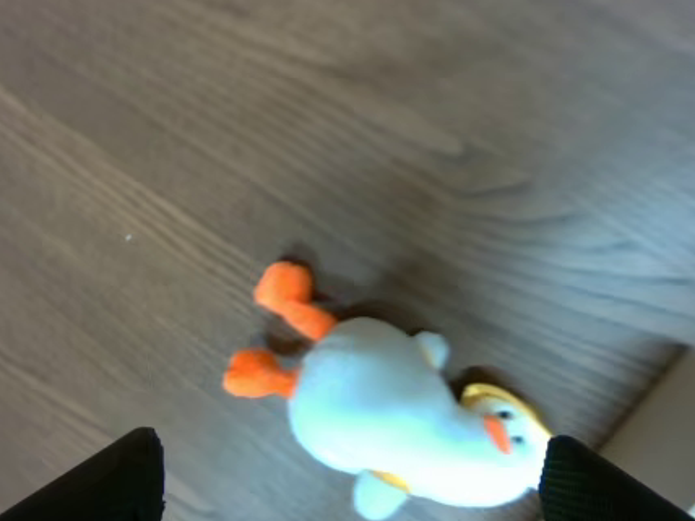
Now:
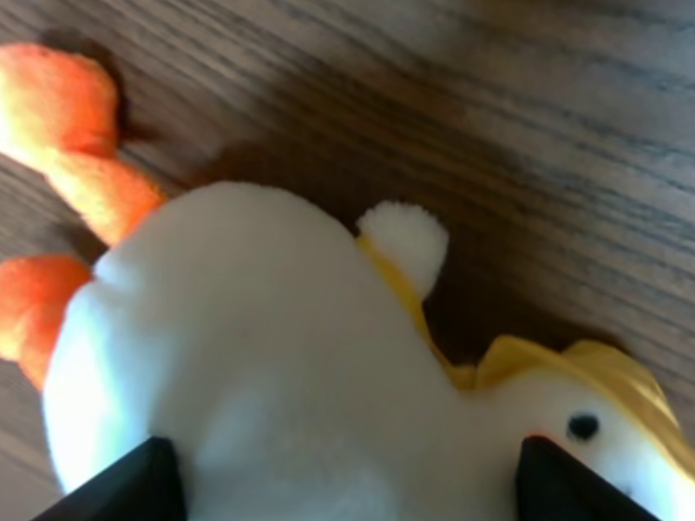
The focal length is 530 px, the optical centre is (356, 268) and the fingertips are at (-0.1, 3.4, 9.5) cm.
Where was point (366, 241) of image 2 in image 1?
[415, 341]
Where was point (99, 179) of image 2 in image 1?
[307, 314]
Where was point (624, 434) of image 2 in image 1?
[519, 416]
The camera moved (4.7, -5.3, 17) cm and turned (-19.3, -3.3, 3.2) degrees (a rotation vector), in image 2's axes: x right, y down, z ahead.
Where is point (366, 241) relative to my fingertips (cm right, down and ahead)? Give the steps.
In image 1: (415, 341)
Lens distortion: small
With the camera's turn undone = (415, 341) rotated by (19.3, 3.3, -3.2) degrees = (446, 156)
Disparity in y = 156 - 241 = -85 px
Pixels from centre = 156 - 268 = -112 px
Depth = (focal length * move down - pixels from centre * move ahead) / disparity = (530 * (-5.3) - (-112) * 17) / (-85) = (-2809 - (-1904)) / (-85) = -905 / (-85) = 10.6 cm
Right of the camera = (x - centre x) * depth / focal length = (366 - 356) * 10.6 / 530 = 0.2 cm
Down from the camera = (y - centre y) * depth / focal length = (241 - 268) * 10.6 / 530 = -0.5 cm
Offset = (right, down, depth) - fingertips = (0.2, -0.5, 10.6) - (-0.1, 3.4, 9.5) = (0.3, -3.9, 1.1) cm
Between the fingers? no
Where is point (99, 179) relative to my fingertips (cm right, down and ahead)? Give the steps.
In image 1: (307, 314)
Lens distortion: small
With the camera's turn undone = (307, 314) rotated by (19.3, 3.3, -3.2) degrees = (335, 135)
Disparity in x = 335 - 99 = 236 px
Pixels from centre = 335 - 356 = -21 px
Depth = (focal length * move right - pixels from centre * move ahead) / disparity = (530 * 4.7 - (-21) * 17) / 236 = (2491 - (-357)) / 236 = 2848 / 236 = 12.1 cm
Right of the camera = (x - centre x) * depth / focal length = (99 - 356) * 12.1 / 530 = -5.9 cm
Down from the camera = (y - centre y) * depth / focal length = (179 - 268) * 12.1 / 530 = -2.0 cm
Offset = (right, down, depth) - fingertips = (-5.9, -2.0, 12.1) - (-0.1, 3.4, 9.5) = (-5.8, -5.4, 2.6) cm
Between the fingers? no
